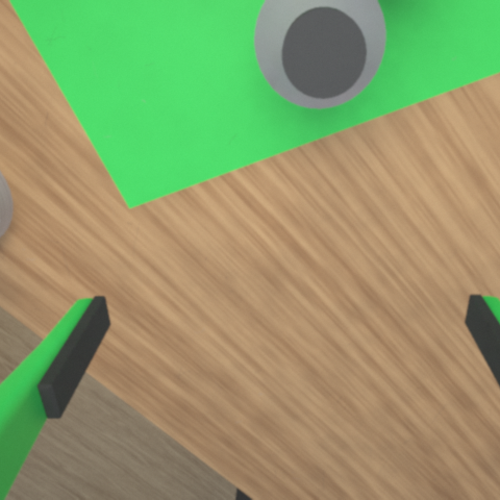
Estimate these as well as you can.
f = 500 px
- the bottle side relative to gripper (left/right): Right
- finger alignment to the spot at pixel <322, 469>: Right 3.6 centimetres and down 35.8 centimetres
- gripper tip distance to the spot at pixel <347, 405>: 37.2 centimetres
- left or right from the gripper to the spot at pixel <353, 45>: Right
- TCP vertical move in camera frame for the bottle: Up
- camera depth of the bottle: 17.5 centimetres
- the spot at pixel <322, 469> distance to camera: 49.2 centimetres
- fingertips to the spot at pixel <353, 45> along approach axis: 10.0 centimetres
